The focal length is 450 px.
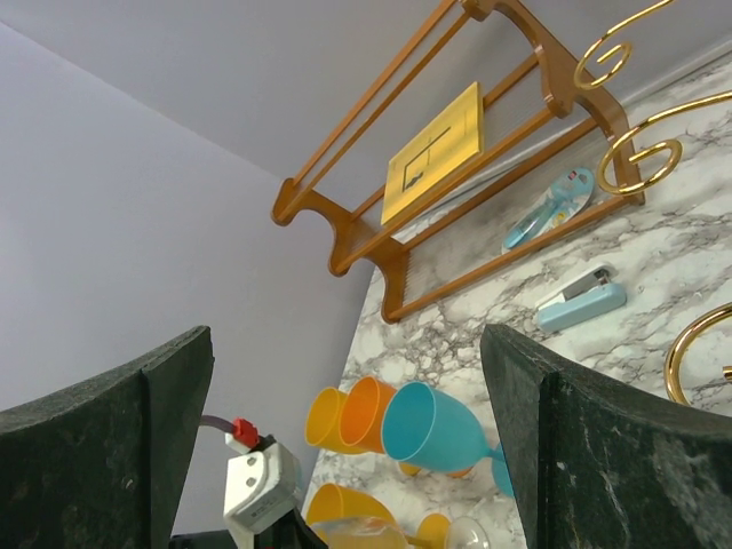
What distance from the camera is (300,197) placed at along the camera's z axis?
0.770 m

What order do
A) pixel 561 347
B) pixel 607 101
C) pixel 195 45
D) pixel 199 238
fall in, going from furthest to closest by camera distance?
pixel 199 238 → pixel 195 45 → pixel 607 101 → pixel 561 347

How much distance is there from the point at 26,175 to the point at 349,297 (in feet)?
2.215

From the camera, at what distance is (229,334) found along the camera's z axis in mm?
919

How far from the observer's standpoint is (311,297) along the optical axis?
3.395ft

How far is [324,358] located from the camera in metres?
1.016

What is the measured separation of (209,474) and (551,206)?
75.9 cm

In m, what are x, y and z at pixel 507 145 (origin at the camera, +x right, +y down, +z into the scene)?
(0.168, -0.158, 0.543)

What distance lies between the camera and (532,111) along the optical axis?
548 millimetres

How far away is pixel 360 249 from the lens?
0.785 m

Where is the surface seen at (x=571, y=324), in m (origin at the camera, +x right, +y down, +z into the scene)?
(0.242, 0.057, 0.533)

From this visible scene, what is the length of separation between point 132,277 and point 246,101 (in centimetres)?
40.0

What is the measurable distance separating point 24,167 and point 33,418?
93.4 cm

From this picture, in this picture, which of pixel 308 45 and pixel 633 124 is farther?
pixel 308 45

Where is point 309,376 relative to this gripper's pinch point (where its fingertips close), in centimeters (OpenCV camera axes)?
(-12.2, 20.1, 83.7)

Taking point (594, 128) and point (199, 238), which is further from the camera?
point (199, 238)

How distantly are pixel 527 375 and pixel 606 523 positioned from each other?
0.037 meters

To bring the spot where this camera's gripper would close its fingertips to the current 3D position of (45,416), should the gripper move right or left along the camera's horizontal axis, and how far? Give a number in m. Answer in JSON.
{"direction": "left", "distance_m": 0.049}

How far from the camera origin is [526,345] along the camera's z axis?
0.382 feet

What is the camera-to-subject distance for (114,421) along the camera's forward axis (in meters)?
0.088

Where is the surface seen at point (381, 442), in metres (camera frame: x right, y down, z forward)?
(0.014, 0.172, 0.469)

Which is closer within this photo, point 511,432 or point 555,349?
point 511,432

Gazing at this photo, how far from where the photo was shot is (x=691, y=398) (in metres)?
0.397

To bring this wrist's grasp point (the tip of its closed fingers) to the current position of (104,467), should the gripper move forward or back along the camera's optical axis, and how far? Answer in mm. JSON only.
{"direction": "back", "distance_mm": 65}

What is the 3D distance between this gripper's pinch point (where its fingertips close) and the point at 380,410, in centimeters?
38.7

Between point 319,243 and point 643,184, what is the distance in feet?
2.336

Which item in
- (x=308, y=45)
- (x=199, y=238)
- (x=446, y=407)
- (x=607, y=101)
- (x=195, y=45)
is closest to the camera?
(x=446, y=407)
